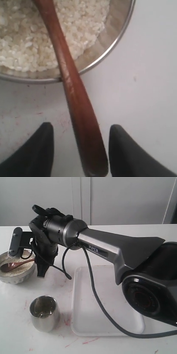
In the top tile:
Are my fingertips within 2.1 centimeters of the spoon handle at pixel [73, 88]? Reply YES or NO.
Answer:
NO.
